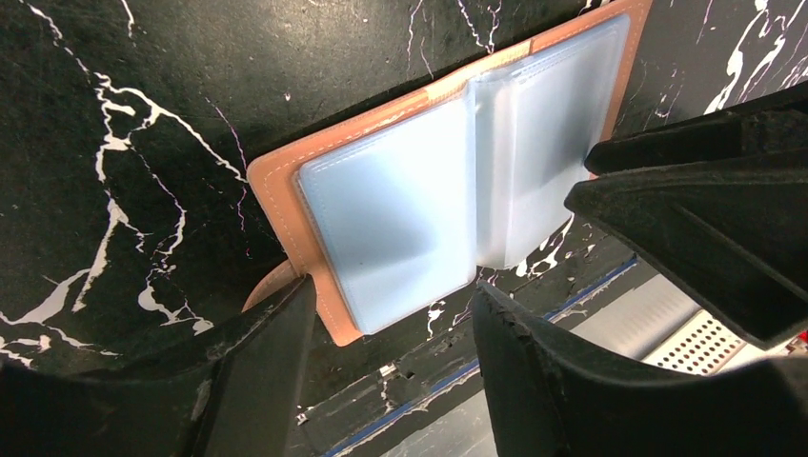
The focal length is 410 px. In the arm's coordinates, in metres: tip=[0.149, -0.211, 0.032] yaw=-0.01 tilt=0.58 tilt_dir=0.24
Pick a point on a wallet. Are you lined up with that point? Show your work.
Wallet: pixel (414, 195)
Going straight down, the gripper lands at: (377, 266)
Offset right in the image ≈ 0.016 m
Offset up in the image ≈ 0.026 m
Image right, in the arm's axes = (cos(yaw), sin(yaw)) = (cos(-0.01), sin(-0.01)) = (1.000, -0.010)
Image up, in the arm's axes = (-sin(yaw), cos(yaw)) = (0.010, 1.000)
Move = offset right * image right + offset up * image up = 0.016 * (1.000, -0.010) + 0.026 * (0.010, 1.000) = (0.016, 0.026) m
New position = tip + move = (0.149, -0.211) + (0.016, 0.026) = (0.165, -0.185) m
Length of the move = sqrt(0.016^2 + 0.026^2) = 0.031 m
Lined up (within 0.02 m)? 0.031 >= 0.02, so no
